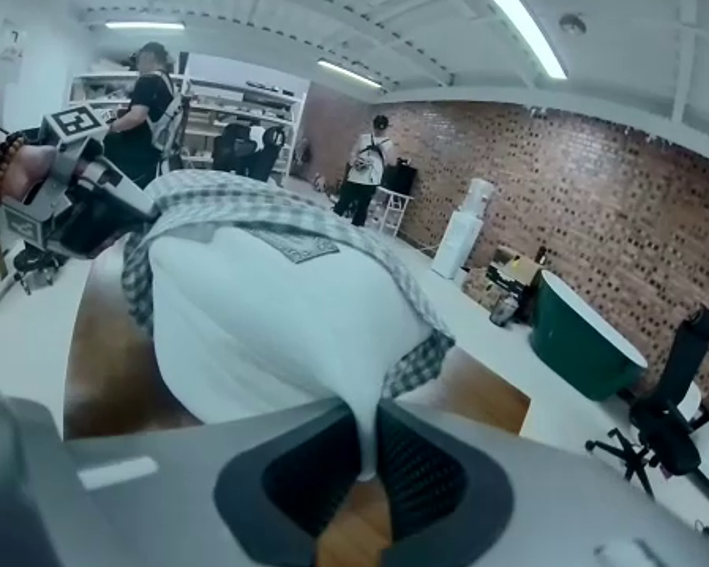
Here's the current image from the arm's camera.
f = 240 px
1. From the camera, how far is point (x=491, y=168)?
roughly 283.2 cm
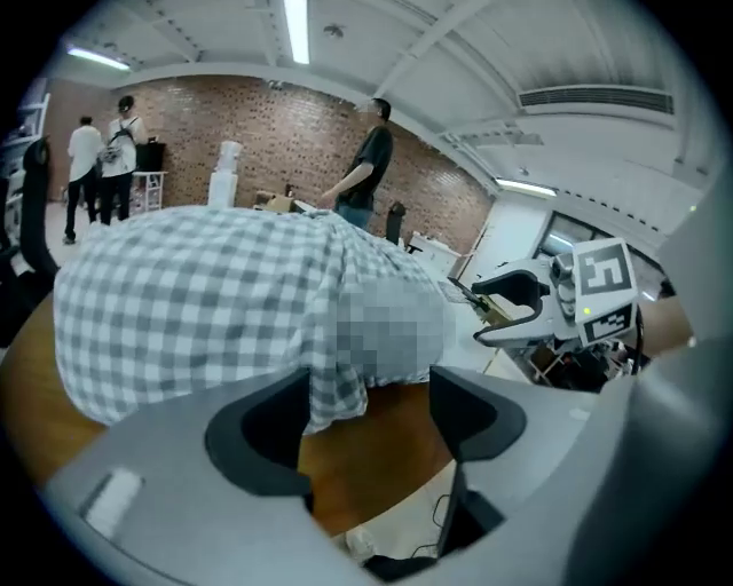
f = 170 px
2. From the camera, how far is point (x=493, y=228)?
roughly 399.4 cm
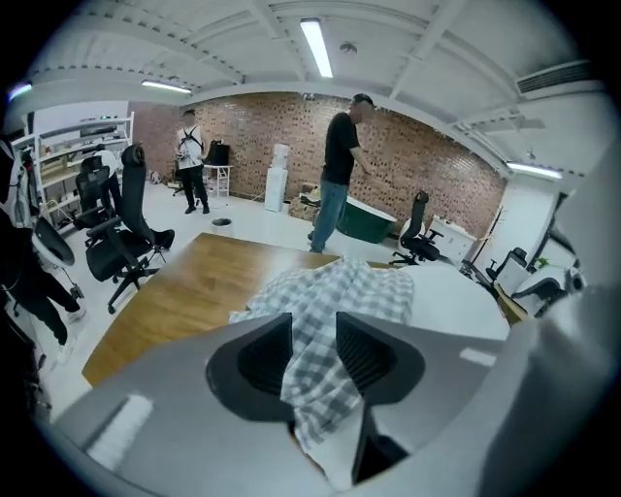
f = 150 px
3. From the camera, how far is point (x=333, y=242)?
roughly 239.5 cm
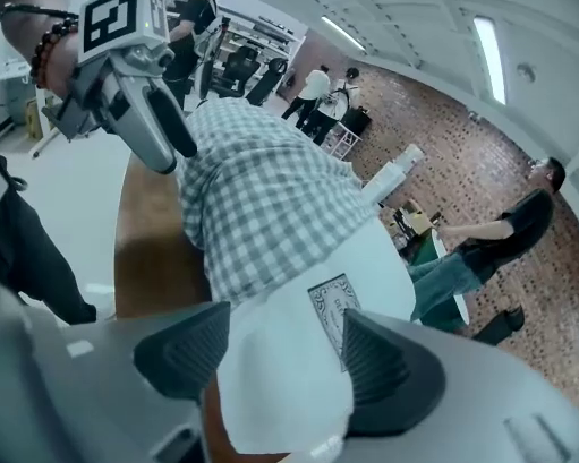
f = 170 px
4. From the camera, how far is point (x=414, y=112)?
roughly 252.6 cm
